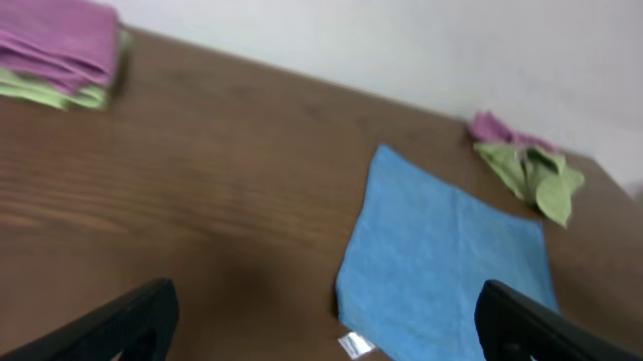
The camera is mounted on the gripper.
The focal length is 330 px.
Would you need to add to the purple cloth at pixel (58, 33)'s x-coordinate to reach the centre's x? yes
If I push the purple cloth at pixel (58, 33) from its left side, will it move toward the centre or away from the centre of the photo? toward the centre
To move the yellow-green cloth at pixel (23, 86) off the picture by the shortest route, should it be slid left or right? left
